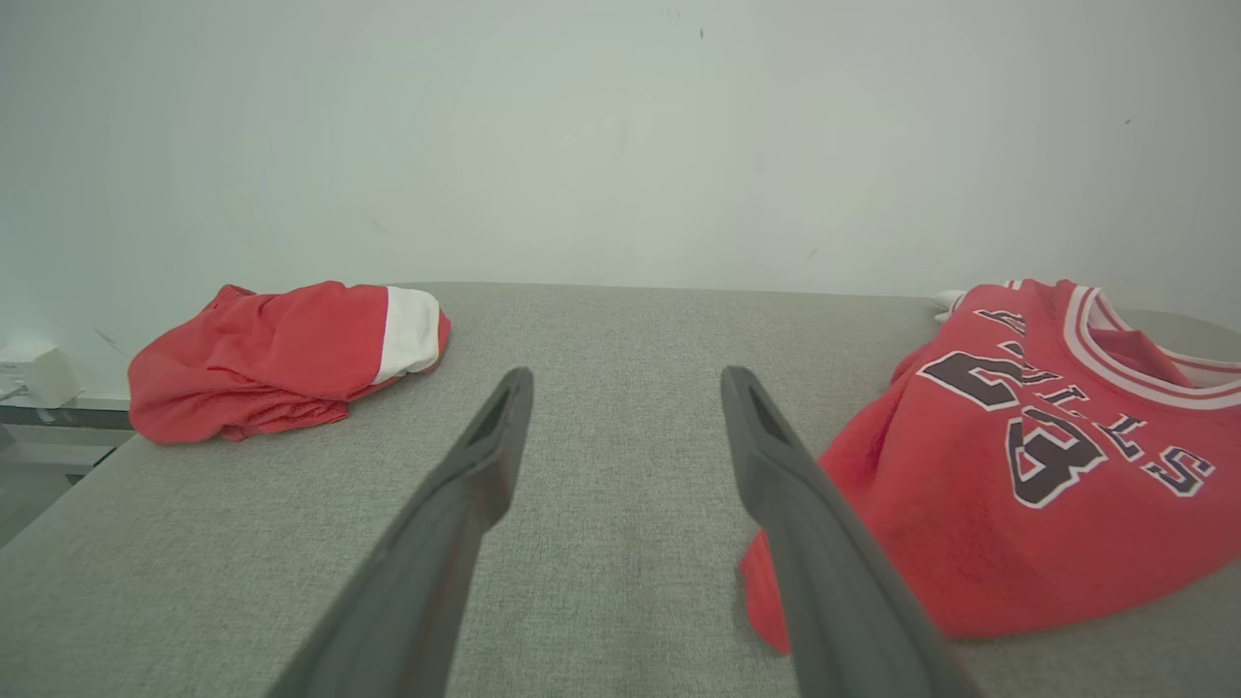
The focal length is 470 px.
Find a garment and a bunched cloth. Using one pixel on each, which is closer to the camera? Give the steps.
Garment: at (1028, 465), depth: about 22.4 cm
Bunched cloth: at (282, 353), depth: about 27.9 cm
Comparison: 22.4 < 27.9
Closer to the camera: garment
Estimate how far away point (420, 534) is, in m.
0.068
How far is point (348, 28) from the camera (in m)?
0.506
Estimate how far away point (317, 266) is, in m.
0.629
